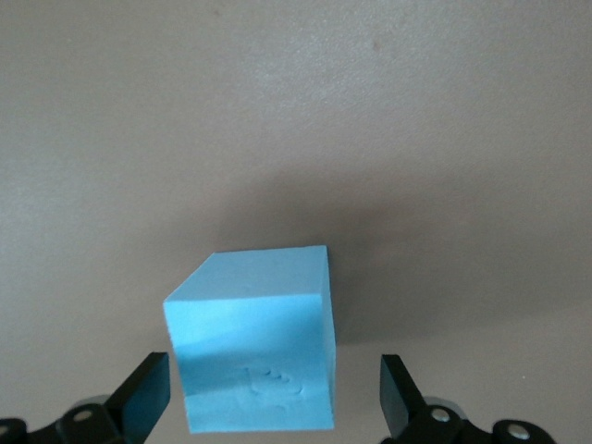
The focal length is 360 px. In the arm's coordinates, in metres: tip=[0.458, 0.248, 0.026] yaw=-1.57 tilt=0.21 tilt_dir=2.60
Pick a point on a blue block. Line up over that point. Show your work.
Blue block: at (254, 342)
Going straight down, the gripper lands at: (276, 361)
Offset right in the picture ≈ -0.003 m
Offset up in the picture ≈ 0.027 m
Picture right, in the arm's axes = (cos(yaw), sin(yaw)) = (cos(-1.57), sin(-1.57)) = (0.001, -1.000)
Picture up, in the arm's axes = (-sin(yaw), cos(yaw)) = (1.000, 0.001)
Move = offset right × picture right + offset up × picture up = -0.003 × (0.001, -1.000) + 0.027 × (1.000, 0.001) = (0.027, 0.003) m
Goal = tip + move = (0.458, 0.248) + (0.027, 0.003) = (0.485, 0.251) m
Length of the move = √(0.027² + 0.003²) = 0.027 m
Lined up already (within 0.02 m)? 0.027 ≥ 0.02, so no
